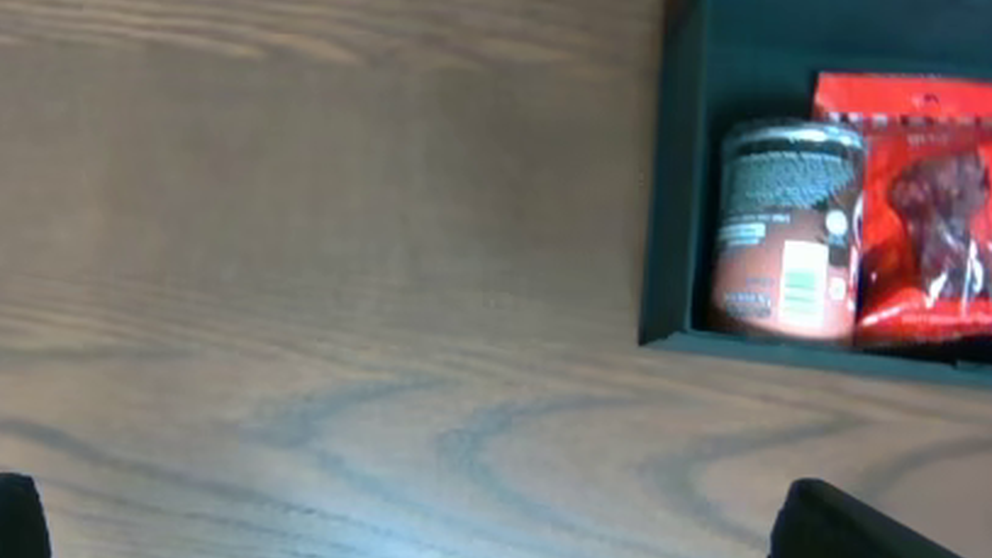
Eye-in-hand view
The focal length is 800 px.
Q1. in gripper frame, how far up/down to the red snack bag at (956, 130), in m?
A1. down by 0.054

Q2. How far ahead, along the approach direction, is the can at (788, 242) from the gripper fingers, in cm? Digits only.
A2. 25.1

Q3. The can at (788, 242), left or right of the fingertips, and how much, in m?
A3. right by 0.177

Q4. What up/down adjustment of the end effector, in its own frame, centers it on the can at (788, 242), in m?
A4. down by 0.087

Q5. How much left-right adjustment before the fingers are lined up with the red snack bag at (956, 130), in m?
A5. right by 0.282

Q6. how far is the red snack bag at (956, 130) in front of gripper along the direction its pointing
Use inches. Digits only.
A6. 12.3

